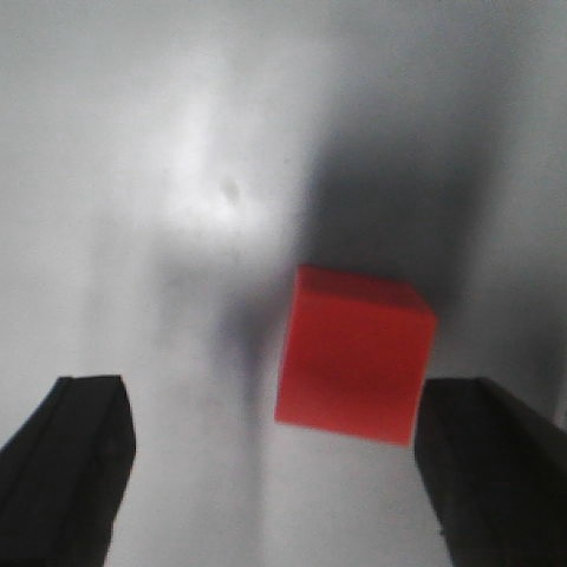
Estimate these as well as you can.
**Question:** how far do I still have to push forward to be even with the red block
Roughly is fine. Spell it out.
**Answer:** Three centimetres

